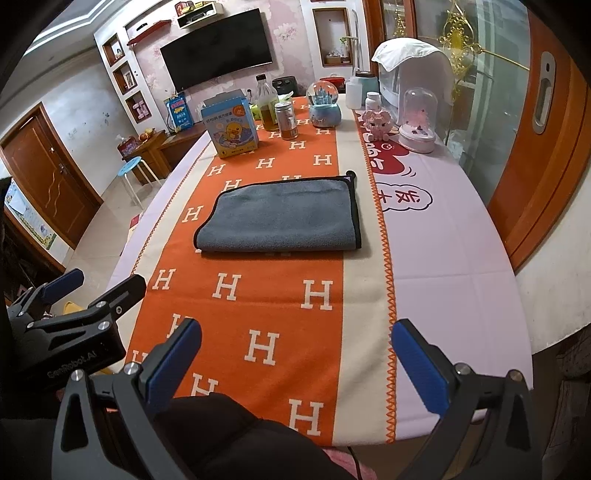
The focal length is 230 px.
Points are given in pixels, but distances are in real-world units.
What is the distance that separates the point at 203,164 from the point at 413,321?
0.686m

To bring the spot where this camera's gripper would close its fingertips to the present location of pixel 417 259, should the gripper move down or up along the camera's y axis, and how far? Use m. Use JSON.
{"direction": "up", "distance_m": 0.028}

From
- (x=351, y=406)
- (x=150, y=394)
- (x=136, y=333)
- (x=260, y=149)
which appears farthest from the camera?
(x=260, y=149)

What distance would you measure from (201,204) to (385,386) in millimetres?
516

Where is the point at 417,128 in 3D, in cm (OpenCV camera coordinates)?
(32.5, -33.7, 47.5)

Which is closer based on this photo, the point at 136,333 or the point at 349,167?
the point at 136,333

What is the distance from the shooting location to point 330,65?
1507 millimetres

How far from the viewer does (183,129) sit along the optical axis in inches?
82.10

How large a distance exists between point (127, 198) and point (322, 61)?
269.4 cm

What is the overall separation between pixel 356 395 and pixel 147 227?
0.595 metres

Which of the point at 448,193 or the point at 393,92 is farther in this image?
the point at 393,92

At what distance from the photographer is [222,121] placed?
1.705 ft

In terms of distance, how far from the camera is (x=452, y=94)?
0.405 meters

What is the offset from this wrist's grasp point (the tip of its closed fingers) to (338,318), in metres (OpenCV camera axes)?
(0.056, 0.051, 0.168)

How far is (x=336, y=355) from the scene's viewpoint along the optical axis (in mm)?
268

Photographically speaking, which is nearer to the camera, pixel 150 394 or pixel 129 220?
pixel 150 394

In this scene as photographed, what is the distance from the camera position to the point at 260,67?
5.327ft

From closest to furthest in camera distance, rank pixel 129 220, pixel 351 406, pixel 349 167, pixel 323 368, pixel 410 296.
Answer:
pixel 351 406
pixel 323 368
pixel 410 296
pixel 349 167
pixel 129 220

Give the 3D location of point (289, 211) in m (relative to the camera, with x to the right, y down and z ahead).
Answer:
(-0.012, -0.079, 0.413)

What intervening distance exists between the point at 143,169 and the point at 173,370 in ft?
9.136

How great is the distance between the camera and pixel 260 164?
21.81 inches

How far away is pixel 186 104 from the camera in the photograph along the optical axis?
189.5 cm

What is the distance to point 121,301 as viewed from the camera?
0.360 ft

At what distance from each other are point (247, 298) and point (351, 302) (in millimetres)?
156

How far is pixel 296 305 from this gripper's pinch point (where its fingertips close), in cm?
19.3

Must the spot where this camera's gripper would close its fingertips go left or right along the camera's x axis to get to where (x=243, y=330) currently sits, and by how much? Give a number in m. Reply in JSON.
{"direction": "left", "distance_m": 0.077}

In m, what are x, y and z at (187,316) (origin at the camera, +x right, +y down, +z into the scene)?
(-0.180, 0.104, 0.335)
